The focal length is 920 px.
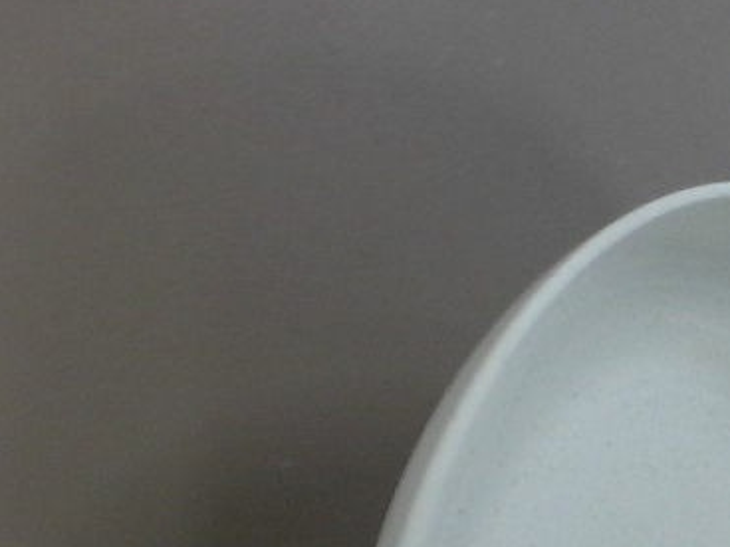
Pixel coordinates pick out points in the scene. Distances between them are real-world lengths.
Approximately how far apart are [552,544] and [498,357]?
0.048m

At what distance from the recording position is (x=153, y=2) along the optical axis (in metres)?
0.207

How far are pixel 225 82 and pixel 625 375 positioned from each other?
0.374ft

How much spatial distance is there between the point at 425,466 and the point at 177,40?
0.111m

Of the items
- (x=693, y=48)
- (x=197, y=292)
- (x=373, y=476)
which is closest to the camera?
(x=197, y=292)

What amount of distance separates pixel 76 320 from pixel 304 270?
0.183 ft

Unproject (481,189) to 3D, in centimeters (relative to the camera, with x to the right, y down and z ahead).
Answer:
(3.1, -2.2, 24.8)

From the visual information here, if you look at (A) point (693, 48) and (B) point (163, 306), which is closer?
(B) point (163, 306)

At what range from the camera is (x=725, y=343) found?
0.752ft

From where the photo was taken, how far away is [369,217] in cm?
23.2

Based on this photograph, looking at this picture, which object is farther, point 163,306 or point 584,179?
point 584,179

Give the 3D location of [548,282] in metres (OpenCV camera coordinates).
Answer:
(0.037, 0.002, 0.192)

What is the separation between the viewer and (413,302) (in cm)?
23.7

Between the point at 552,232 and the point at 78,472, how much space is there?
0.141 meters

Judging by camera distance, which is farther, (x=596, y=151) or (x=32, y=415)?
(x=596, y=151)

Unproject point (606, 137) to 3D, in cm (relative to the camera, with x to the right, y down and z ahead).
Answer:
(6.8, -3.9, 26.9)

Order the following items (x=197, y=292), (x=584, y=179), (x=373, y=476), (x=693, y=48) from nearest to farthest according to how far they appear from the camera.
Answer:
1. (x=197, y=292)
2. (x=373, y=476)
3. (x=584, y=179)
4. (x=693, y=48)

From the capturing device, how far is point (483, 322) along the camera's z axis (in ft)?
0.810

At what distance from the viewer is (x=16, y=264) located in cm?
19.1

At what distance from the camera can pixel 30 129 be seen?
0.193m

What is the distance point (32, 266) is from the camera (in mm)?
192

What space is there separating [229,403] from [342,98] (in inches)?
3.15

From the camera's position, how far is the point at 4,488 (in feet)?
0.615
